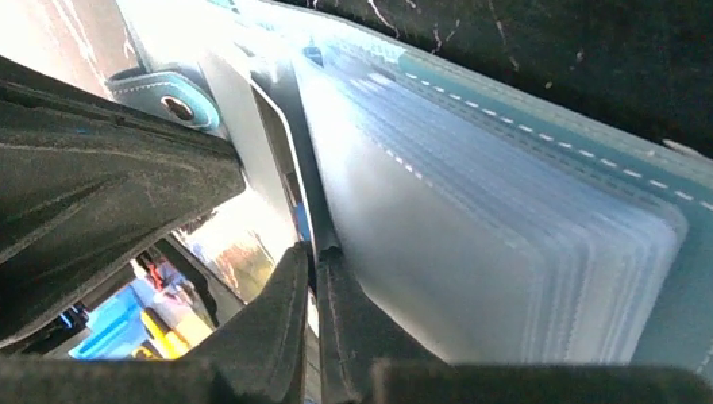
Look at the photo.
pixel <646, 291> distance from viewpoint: 79 mm
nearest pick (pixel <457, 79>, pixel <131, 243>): Pixel <457, 79>
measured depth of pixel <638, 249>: 73 mm
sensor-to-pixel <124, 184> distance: 147 mm
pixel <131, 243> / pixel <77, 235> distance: 14 mm
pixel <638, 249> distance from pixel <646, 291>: 9 mm
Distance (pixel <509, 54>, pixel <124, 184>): 105 mm
